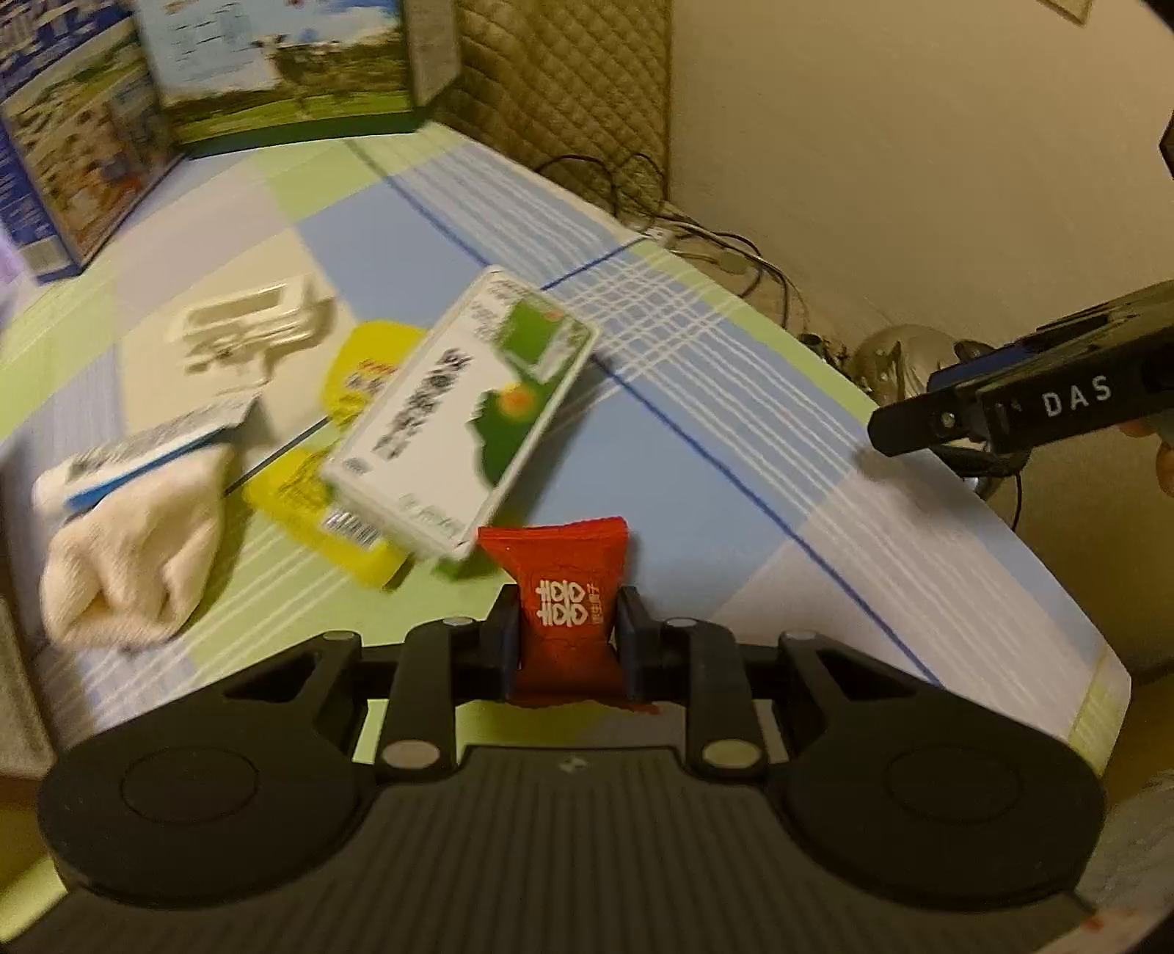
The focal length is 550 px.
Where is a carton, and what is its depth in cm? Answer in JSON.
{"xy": [469, 410], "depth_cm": 18.4}
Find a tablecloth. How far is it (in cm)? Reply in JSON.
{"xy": [734, 382], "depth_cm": 23.9}
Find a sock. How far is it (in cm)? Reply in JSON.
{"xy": [132, 565], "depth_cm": 15.0}
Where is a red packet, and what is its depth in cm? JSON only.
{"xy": [560, 587], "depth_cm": 13.7}
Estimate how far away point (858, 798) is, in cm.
4.7
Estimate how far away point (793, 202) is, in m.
0.659
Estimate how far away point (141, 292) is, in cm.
28.0
